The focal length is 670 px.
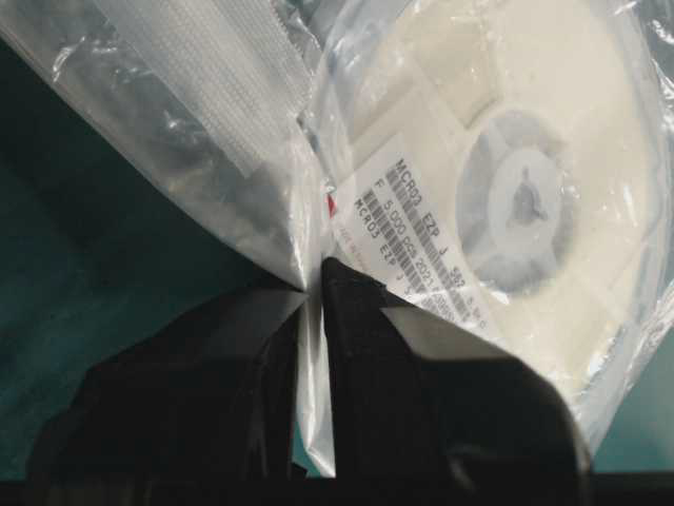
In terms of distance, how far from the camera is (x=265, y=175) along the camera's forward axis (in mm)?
155

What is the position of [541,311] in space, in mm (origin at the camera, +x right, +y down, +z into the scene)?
(66, 19, 203)

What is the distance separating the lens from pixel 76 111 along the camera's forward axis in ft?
0.443

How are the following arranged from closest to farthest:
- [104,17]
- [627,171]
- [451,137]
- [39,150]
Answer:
[39,150]
[104,17]
[451,137]
[627,171]

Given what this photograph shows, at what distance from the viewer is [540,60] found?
19.0 centimetres

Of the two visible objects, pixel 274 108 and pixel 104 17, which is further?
pixel 274 108

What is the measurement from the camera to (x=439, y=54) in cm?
17.6

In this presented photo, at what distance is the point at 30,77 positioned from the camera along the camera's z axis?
0.129 m

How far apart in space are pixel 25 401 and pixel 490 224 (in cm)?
12.7

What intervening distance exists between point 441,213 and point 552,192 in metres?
0.040

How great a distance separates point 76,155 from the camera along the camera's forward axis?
0.409 ft

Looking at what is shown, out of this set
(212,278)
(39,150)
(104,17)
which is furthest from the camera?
(212,278)

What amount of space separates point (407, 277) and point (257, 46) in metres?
0.070

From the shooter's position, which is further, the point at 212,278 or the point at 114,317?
the point at 212,278

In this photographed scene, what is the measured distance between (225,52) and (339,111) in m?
0.032

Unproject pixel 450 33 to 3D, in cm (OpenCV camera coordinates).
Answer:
(3.3, -5.7, 17.6)

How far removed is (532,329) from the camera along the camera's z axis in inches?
7.92

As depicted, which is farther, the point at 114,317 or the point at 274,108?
the point at 274,108

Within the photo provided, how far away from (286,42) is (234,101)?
20 mm

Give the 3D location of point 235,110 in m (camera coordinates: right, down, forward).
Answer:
(-0.020, -0.031, 0.151)

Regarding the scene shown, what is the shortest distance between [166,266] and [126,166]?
2.8 centimetres

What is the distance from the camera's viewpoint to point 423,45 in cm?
17.3

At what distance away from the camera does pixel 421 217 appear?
178mm
